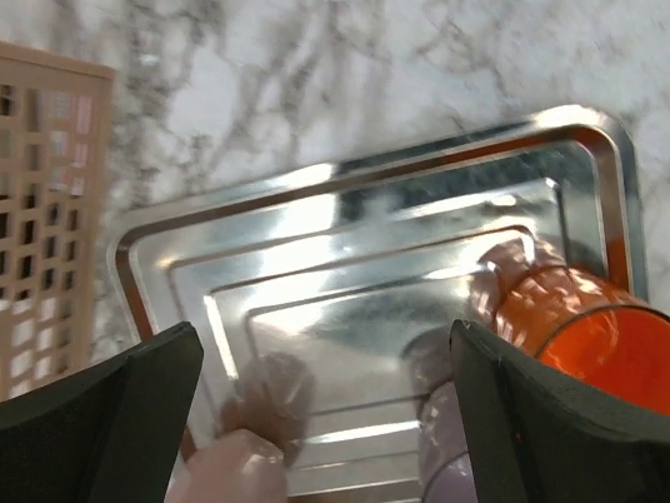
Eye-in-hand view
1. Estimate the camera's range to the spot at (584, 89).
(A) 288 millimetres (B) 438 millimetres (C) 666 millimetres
(A) 288 millimetres
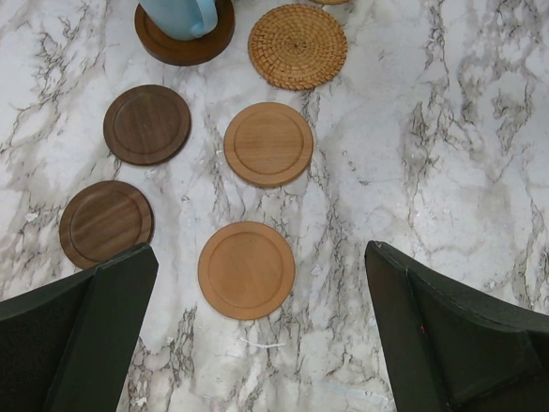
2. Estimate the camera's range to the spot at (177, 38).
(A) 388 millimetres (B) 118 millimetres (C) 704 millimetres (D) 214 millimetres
(A) 388 millimetres
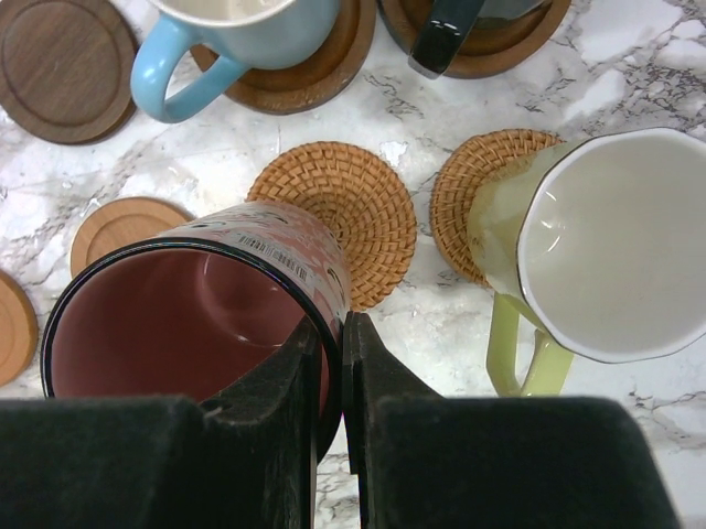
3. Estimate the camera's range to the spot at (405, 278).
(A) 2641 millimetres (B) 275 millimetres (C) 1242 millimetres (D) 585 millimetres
(B) 275 millimetres
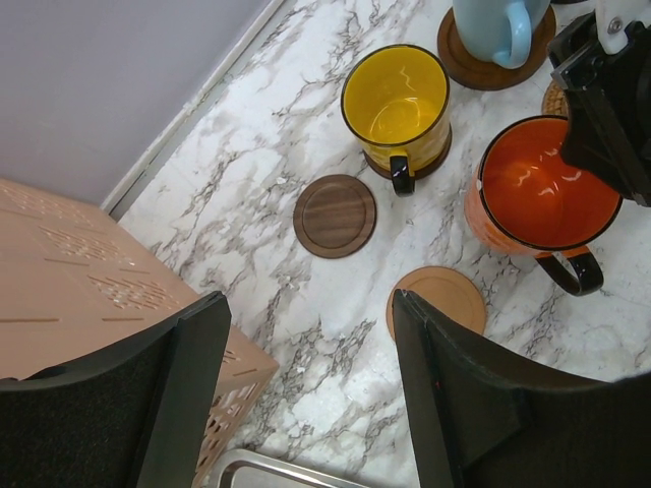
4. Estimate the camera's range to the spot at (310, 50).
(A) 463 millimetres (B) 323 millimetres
(A) 463 millimetres
